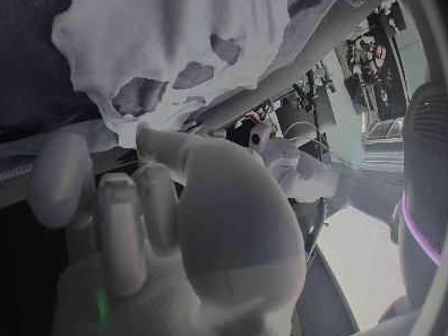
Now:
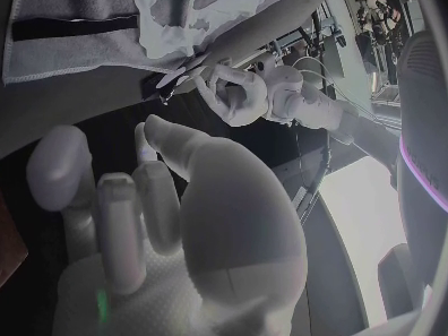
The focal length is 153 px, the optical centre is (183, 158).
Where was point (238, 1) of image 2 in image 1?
[236, 74]
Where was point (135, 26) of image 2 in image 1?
[94, 117]
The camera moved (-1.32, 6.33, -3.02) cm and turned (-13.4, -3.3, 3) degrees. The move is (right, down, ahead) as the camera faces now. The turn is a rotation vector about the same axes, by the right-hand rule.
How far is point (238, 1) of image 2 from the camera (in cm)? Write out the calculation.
In image 1: (236, 74)
Lens distortion: too large to triangulate
Depth ≈ 16.6 cm
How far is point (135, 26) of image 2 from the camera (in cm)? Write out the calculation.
In image 1: (94, 117)
Lens distortion: too large to triangulate
Depth ≈ 13.0 cm
